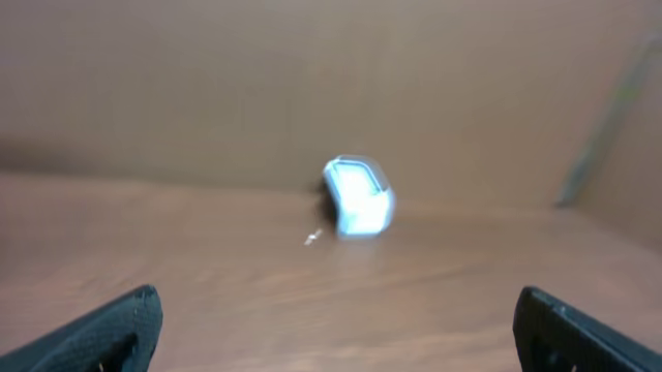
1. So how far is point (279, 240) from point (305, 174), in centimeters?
About 19.4 centimeters.
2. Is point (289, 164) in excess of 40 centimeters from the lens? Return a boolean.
True
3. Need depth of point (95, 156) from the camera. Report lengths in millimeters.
It's about 545 millimeters away.
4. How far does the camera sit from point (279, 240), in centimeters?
Roughly 51.4 centimeters.
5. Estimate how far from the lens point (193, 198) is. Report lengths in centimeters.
Roughly 58.7 centimeters.
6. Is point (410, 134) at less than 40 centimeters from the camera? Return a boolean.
False
